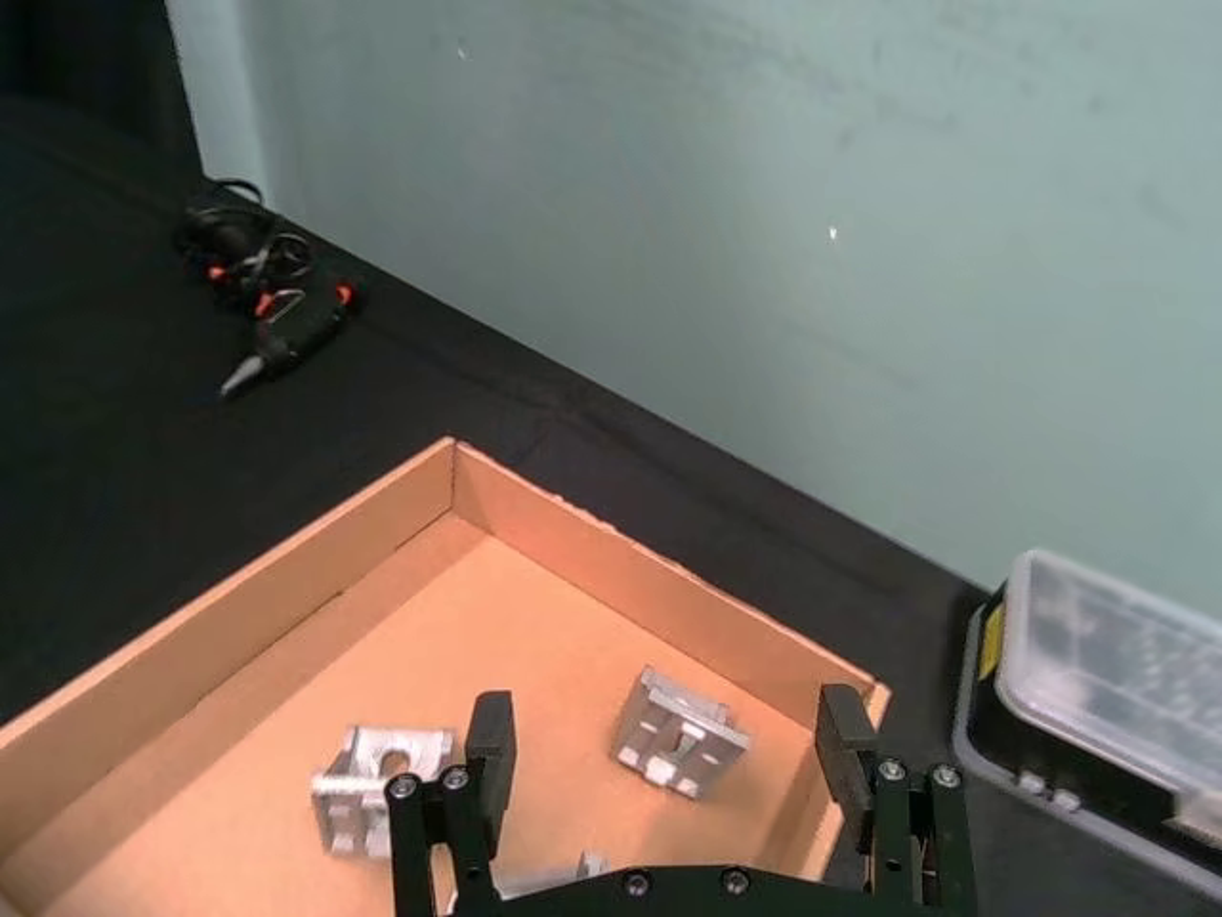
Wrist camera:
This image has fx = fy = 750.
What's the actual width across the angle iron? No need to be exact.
The angle iron: about 4 centimeters.
